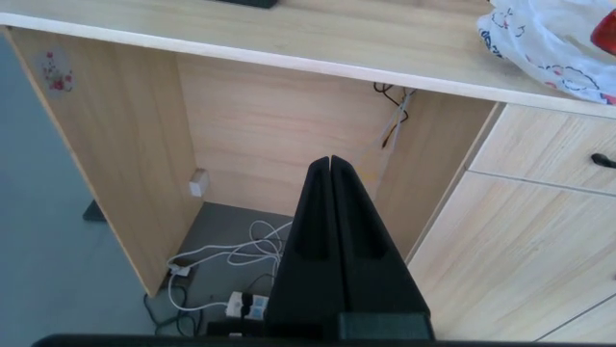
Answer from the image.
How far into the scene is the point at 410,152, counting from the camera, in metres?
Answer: About 0.842 meters.
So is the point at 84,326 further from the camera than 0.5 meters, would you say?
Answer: yes
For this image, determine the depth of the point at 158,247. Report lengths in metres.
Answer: Estimated at 1.071 meters.
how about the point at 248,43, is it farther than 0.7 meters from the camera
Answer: no
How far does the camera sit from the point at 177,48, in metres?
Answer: It's 0.442 meters away.
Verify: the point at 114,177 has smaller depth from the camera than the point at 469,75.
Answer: no
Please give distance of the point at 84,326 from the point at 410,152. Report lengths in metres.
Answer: It comes to 1.159 meters.
